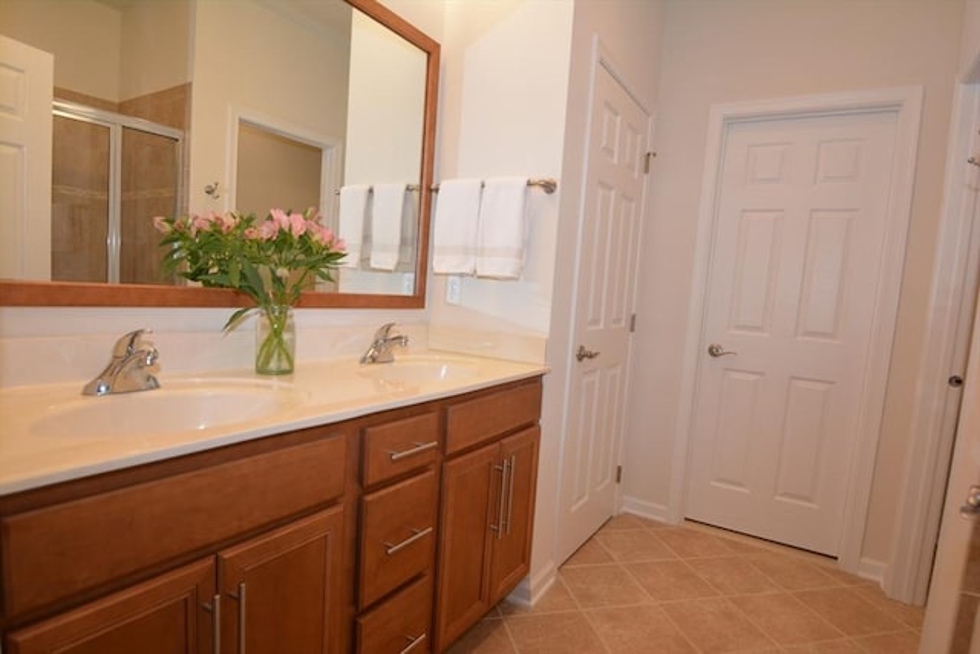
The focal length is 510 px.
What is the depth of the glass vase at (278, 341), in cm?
136.4
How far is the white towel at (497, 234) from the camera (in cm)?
177.4
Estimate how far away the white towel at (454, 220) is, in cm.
188.0
